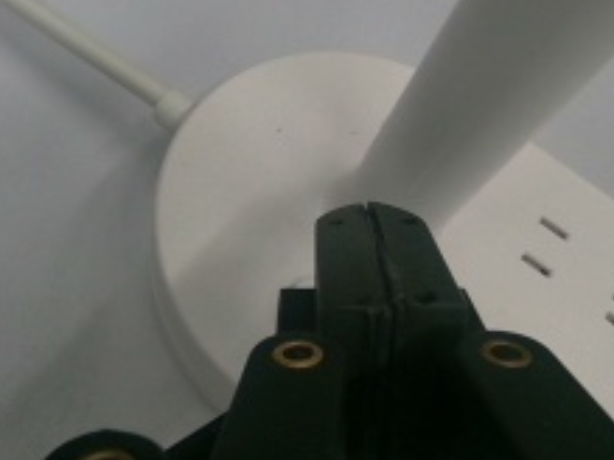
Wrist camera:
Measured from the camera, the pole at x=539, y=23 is 3.0 inches away.
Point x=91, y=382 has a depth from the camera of 5.5 inches.
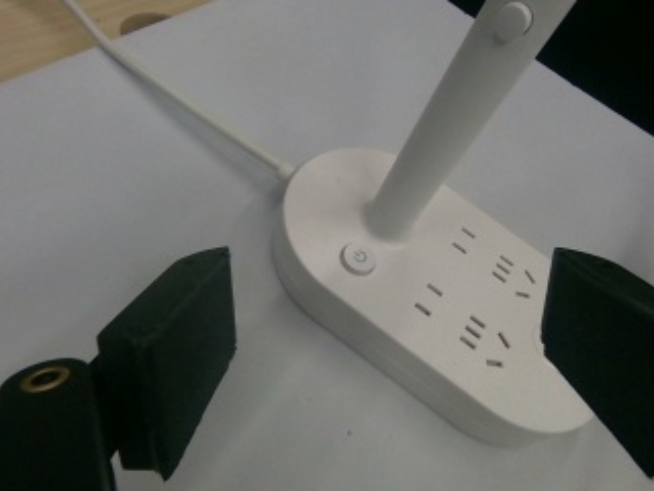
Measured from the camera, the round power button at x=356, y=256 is 7.8 inches away.
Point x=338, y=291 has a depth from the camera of 7.5 inches.
